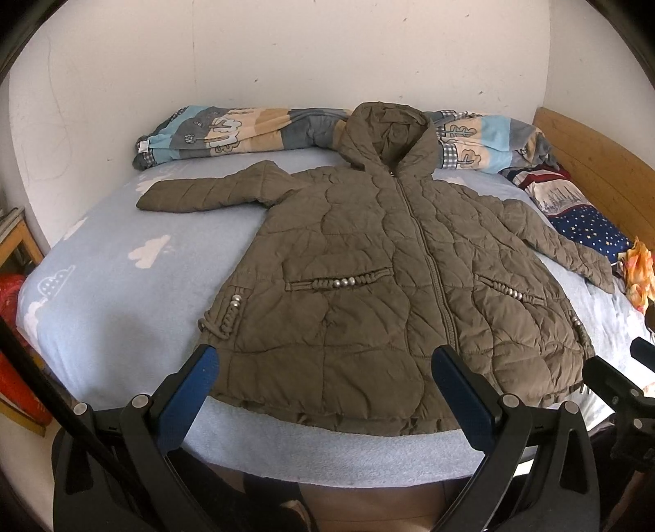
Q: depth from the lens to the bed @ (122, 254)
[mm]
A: 386 mm
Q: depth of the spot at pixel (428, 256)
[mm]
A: 343 mm
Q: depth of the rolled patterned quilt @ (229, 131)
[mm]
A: 752 mm
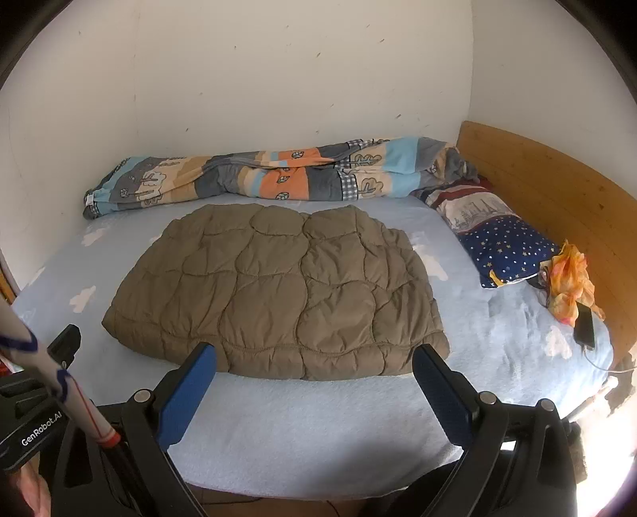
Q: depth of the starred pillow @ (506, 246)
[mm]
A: 527 mm
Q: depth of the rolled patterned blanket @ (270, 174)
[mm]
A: 829 mm
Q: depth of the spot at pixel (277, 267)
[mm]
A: 340 mm
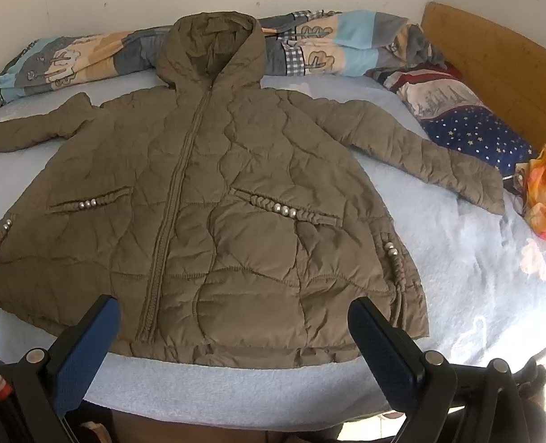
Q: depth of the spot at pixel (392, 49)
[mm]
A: 717 mm
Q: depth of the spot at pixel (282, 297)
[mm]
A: 246 mm
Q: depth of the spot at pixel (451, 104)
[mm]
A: 627 mm
